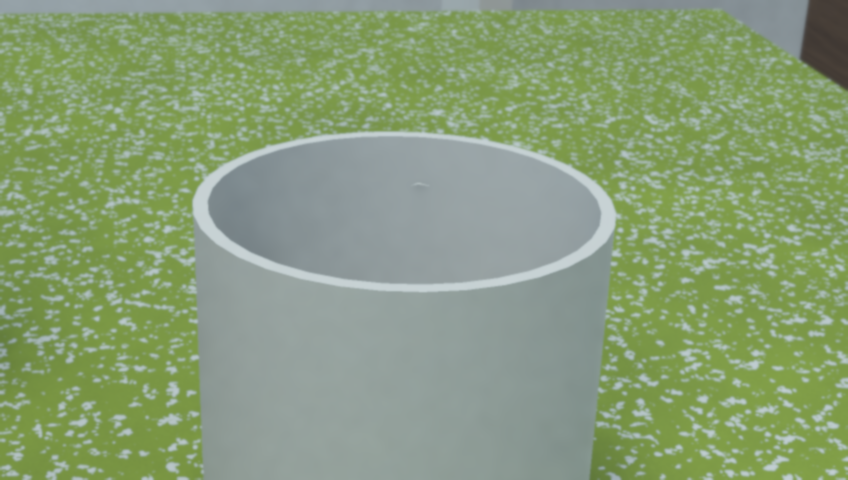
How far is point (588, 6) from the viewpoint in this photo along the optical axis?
267.9 centimetres

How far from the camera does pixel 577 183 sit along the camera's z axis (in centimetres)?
29.4

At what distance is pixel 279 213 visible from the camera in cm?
31.1

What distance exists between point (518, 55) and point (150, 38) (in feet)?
0.646

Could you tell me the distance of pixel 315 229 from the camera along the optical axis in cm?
32.0

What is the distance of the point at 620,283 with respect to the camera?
17.40 inches

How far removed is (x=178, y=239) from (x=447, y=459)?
9.12 inches

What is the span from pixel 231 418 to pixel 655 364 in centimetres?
16.4

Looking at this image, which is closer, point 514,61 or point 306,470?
point 306,470

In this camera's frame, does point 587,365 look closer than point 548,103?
Yes

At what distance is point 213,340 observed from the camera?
266mm

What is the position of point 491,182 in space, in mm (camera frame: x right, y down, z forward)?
(16, -14, 316)

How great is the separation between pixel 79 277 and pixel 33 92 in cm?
20.8

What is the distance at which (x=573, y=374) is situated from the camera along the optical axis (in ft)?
0.868

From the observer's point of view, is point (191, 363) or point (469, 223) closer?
point (469, 223)

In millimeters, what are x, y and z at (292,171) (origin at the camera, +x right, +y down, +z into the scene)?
(-31, -16, 310)

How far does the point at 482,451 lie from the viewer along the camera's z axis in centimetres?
25.6

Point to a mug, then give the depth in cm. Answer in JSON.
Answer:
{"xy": [400, 347], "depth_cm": 24.3}
